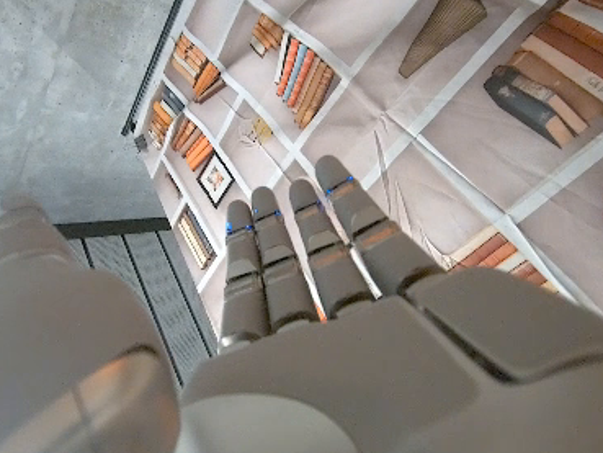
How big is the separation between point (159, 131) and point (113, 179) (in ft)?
1.74

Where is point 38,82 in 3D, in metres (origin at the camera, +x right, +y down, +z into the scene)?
(-0.753, -0.380, 0.937)

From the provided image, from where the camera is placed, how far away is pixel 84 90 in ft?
3.41

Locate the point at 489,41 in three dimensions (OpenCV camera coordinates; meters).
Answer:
(0.239, -0.222, 0.526)

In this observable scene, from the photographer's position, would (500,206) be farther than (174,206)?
No

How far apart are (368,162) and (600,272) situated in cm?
30.7

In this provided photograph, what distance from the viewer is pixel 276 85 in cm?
74.1

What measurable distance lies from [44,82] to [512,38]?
43.42 inches

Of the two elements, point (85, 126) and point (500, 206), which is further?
point (85, 126)

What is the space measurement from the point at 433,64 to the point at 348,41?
6.21 inches

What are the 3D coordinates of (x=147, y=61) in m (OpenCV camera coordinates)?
(-0.488, -0.480, 1.091)

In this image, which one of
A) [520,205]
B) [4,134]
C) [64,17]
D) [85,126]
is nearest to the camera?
[520,205]

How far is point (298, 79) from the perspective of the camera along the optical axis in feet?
2.34

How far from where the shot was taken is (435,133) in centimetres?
56.2

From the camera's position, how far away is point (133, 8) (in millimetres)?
945

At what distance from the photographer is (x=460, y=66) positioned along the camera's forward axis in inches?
21.47

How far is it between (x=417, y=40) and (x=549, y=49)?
164mm

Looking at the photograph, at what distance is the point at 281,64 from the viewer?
72.7cm

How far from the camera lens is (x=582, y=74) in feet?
1.54

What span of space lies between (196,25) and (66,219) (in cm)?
101.0

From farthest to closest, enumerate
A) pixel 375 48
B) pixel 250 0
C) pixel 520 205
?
pixel 250 0 > pixel 375 48 > pixel 520 205

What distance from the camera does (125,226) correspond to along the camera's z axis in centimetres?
161.7

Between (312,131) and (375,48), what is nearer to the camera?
(375,48)
